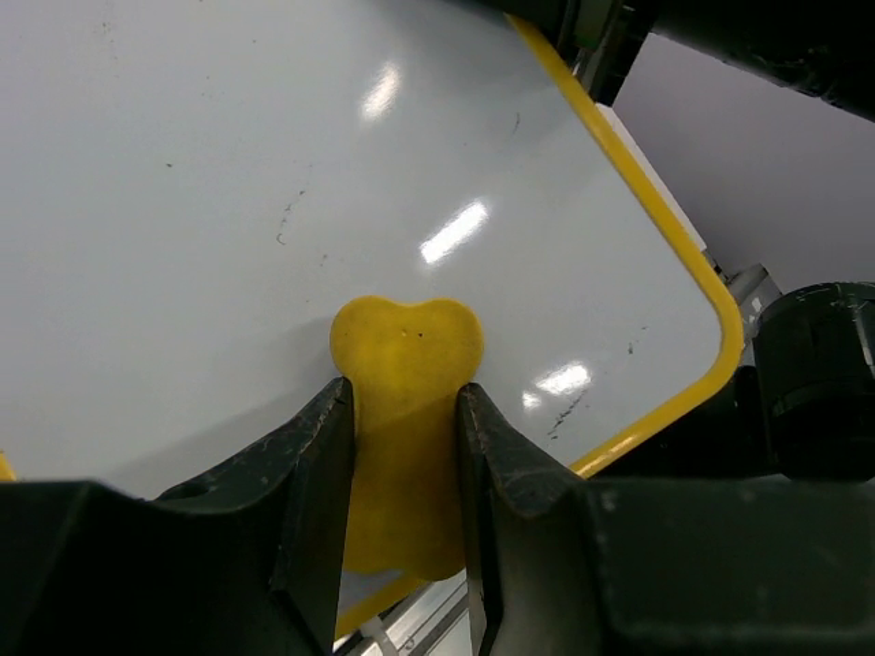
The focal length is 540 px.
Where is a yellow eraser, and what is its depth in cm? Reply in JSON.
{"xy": [408, 356], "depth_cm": 13.6}
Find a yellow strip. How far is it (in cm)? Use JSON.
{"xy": [581, 103], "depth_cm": 15.7}
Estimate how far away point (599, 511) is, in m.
0.035
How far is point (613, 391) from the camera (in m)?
0.150
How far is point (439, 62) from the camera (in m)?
0.159
